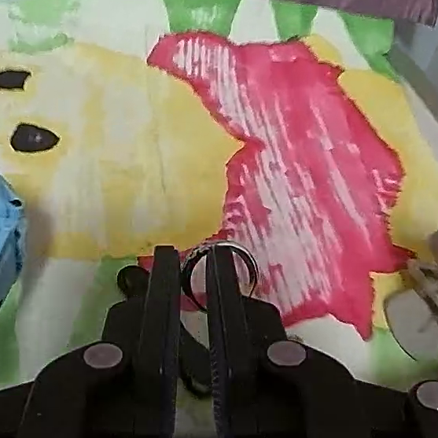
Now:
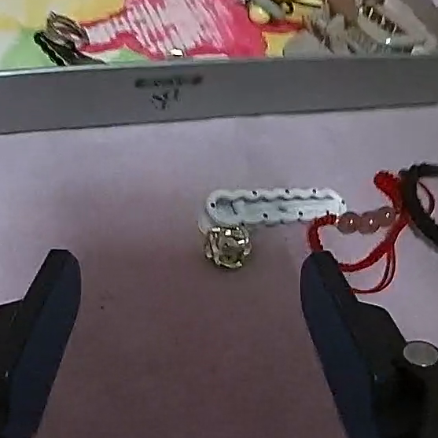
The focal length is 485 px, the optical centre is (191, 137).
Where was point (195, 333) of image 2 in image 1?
out of view
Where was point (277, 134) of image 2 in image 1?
hidden
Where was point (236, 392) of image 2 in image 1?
out of view
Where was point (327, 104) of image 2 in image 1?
hidden
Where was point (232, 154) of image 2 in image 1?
out of view
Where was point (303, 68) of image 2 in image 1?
hidden
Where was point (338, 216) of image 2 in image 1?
out of view
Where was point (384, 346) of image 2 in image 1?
on the gripper
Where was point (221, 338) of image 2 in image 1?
out of view
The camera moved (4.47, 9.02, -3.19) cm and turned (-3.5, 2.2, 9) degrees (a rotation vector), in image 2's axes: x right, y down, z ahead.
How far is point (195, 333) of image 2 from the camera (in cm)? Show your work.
Match in image 1: out of view, so can't triangulate
Depth by eye ≈ 12.4 cm
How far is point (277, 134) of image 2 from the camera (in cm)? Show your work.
Match in image 1: hidden, so can't triangulate
Depth by eye ≈ 18.8 cm
